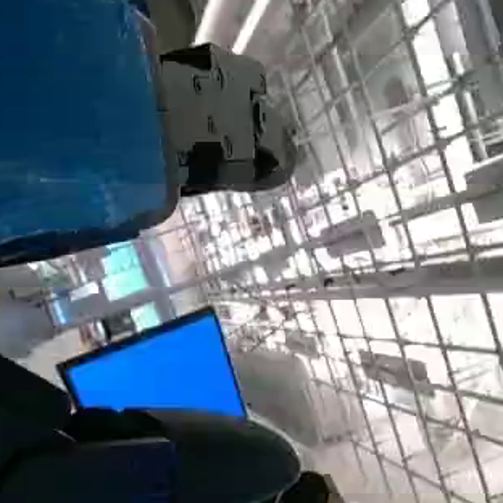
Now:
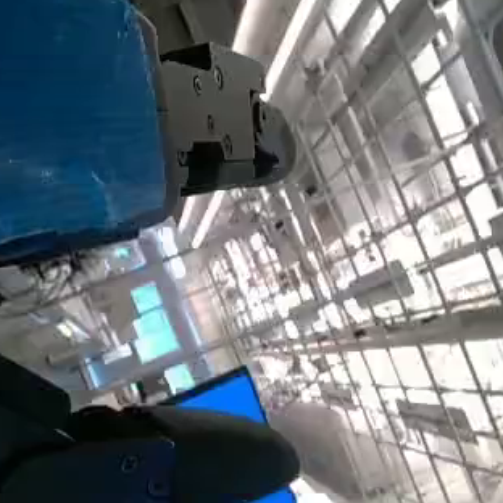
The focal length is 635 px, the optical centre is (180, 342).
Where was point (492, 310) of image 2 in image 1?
[460, 265]
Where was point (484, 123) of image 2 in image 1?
[469, 72]
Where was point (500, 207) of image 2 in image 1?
[477, 161]
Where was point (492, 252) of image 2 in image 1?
[465, 207]
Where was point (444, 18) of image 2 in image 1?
out of view
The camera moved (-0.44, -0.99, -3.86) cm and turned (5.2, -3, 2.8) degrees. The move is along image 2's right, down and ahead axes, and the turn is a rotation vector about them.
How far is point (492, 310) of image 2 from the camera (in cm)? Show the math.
Match in image 1: (460, 265)
Lens distortion: small
Without the rotation = (460, 265) rotated by (-5.2, 3, -2.8) degrees = (495, 307)
Shift in x = 495 − 492 = 3 px, too small to triangulate
Depth ≈ 342.5 cm
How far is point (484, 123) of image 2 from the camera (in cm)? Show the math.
Match in image 1: (469, 72)
Lens distortion: small
Without the rotation = (469, 72) rotated by (-5.2, 3, -2.8) degrees = (487, 118)
Shift in y = 118 − 123 = -5 px, too small to triangulate
Depth ≈ 303.8 cm
